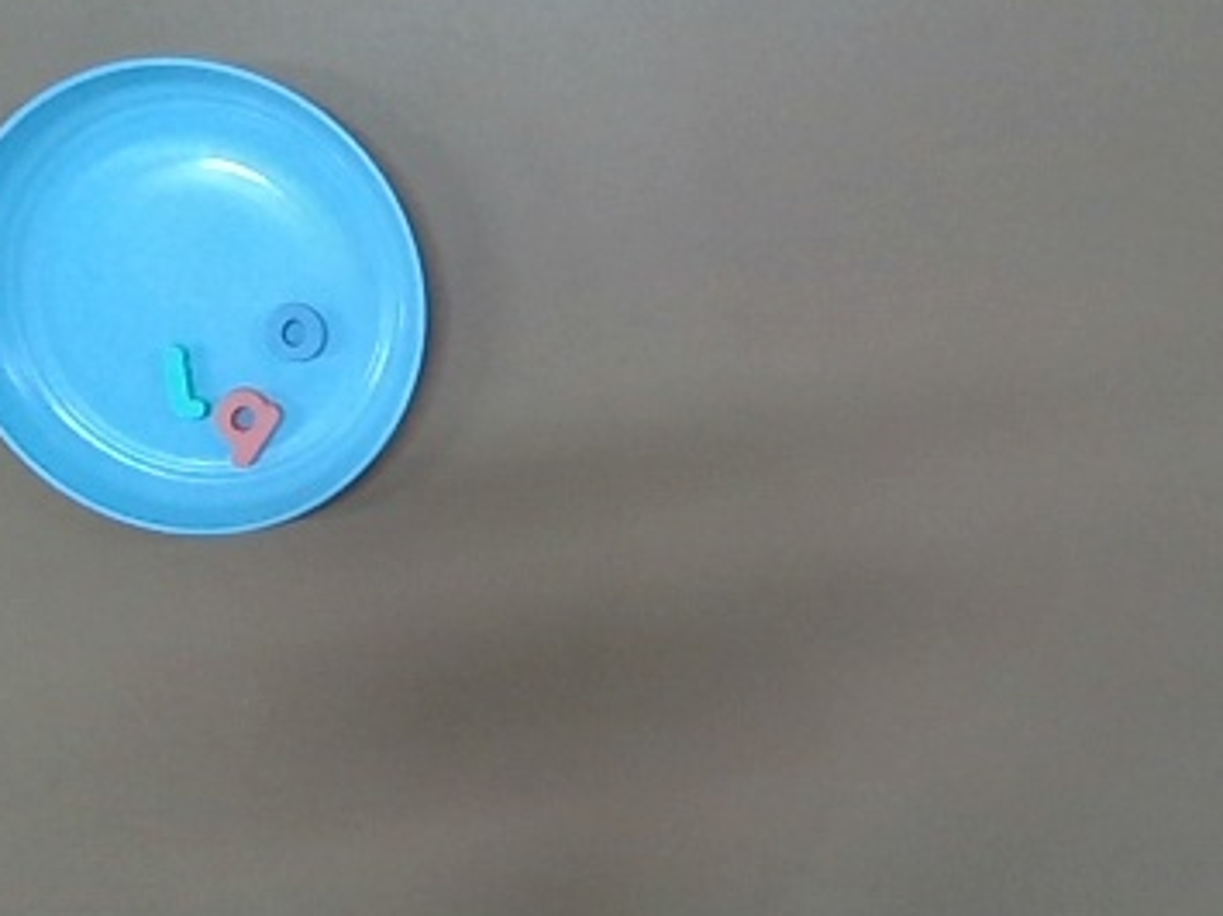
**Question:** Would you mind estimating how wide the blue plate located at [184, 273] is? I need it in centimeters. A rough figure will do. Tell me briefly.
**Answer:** To fit around the blue plate located at [184, 273], the fingers should spread 20 centimeters.

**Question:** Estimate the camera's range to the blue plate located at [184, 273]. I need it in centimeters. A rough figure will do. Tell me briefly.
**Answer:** The distance from the camera to the blue plate located at [184, 273] is 57 centimeters.

